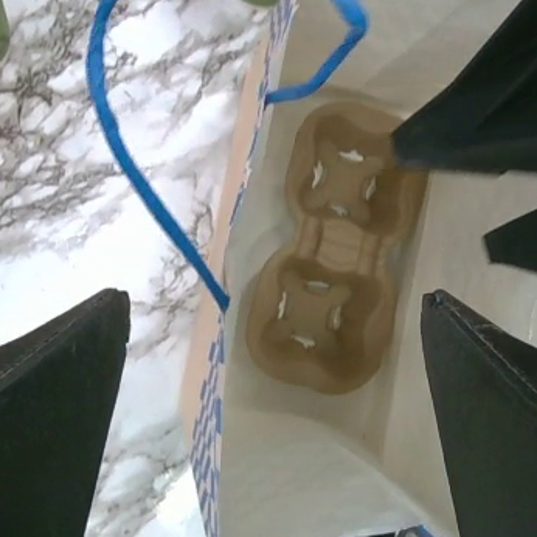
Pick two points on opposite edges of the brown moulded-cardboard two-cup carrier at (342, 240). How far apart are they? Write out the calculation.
Real size ≈ 21.4 cm
Edge pixels: (296, 385), (383, 113)
Size in the image = √((383 − 296)² + (385 − 113)²) = 286 px
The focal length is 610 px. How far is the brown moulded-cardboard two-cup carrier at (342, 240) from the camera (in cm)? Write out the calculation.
Distance from the camera = focal length × real size ÷ size in the image = 610 × 21.4 ÷ 286 = 45.6 cm
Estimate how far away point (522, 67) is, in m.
0.181
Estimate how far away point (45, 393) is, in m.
0.101
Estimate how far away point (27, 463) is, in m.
0.094
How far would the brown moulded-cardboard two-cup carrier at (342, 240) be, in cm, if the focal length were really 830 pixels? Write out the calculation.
Distance from the camera = focal length × real size ÷ size in the image = 830 × 21.4 ÷ 286 = 62.1 cm
